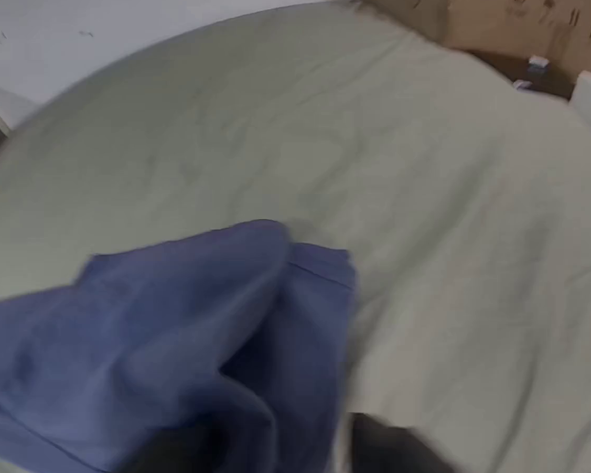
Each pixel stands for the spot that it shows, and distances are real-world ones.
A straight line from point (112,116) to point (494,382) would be 0.58 m long.
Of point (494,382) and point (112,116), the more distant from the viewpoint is point (112,116).
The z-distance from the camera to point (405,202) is 0.21 m.
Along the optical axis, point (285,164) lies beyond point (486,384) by 0.13 m.
